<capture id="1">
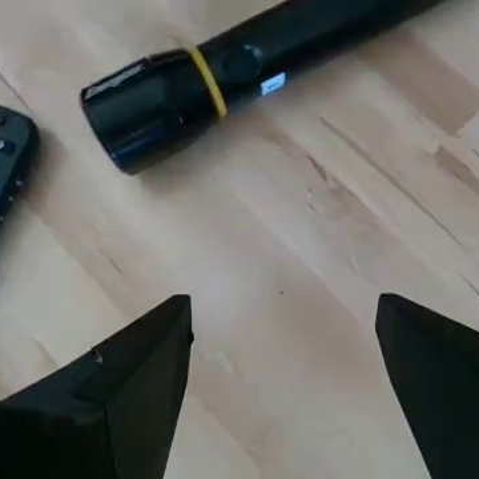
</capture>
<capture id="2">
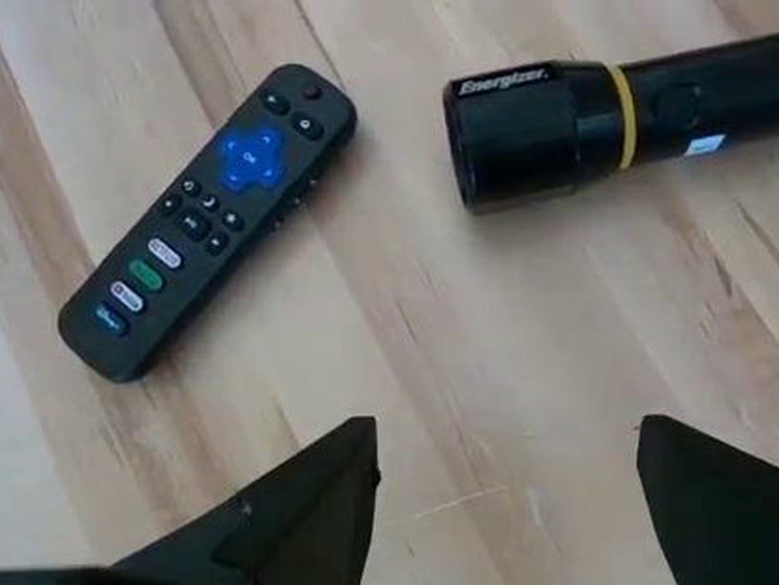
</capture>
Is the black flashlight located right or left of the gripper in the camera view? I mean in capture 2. Right
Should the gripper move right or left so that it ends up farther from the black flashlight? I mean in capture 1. Right
